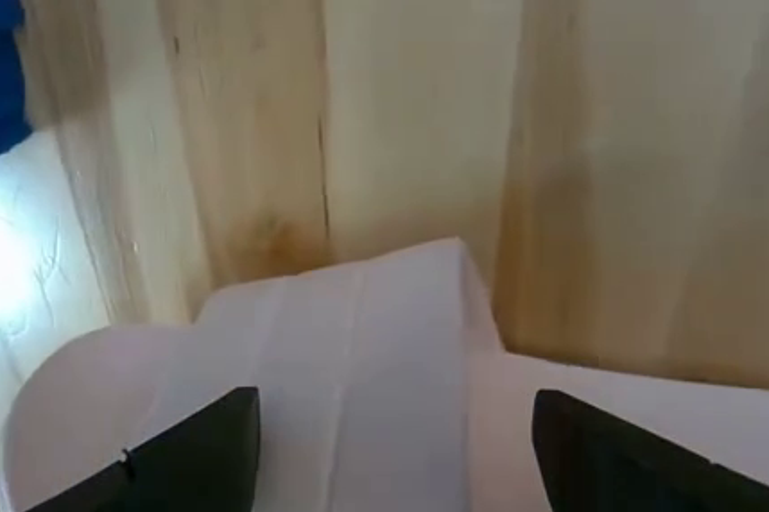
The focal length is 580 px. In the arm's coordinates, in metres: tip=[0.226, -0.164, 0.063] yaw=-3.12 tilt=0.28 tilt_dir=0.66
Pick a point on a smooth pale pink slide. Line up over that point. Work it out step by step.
Smooth pale pink slide: pixel (377, 430)
Where the gripper would land: (399, 412)
Error right in the image ≈ -0.003 m
Error up in the image ≈ -0.002 m
Image right, in the arm's axes = (cos(yaw), sin(yaw)) = (cos(-3.12), sin(-3.12)) = (-1.000, -0.022)
Image up, in the arm's axes = (-sin(yaw), cos(yaw)) = (0.022, -1.000)
Move = error right * image right + error up * image up = -0.003 * (-1.000, -0.022) + (-0.002) * (0.022, -1.000) = (0.003, 0.002) m
Target = tip + move = (0.226, -0.164) + (0.003, 0.002) = (0.229, -0.162) m
Length of the move = sqrt(0.003^2 + 0.002^2) = 0.004 m
Lined up to begin with (within 0.02 m)? 0.004 < 0.02, so yes
